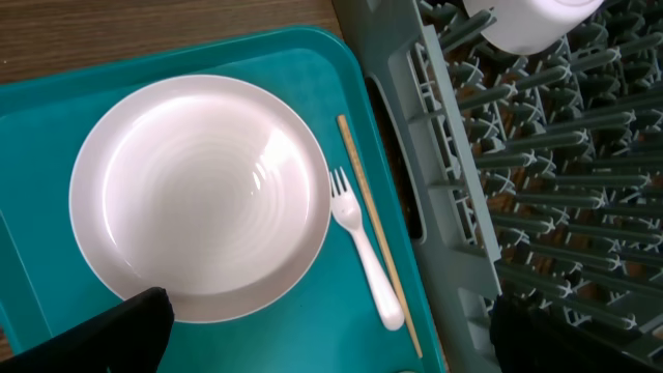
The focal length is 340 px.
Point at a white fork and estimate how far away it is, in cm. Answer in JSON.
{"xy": [346, 211], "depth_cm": 29.2}
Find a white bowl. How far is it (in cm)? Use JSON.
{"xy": [201, 200], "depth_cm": 26.5}
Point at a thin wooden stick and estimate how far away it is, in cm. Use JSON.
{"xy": [346, 134], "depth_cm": 29.2}
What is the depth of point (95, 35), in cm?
25.0
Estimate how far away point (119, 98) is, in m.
0.252
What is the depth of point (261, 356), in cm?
28.4
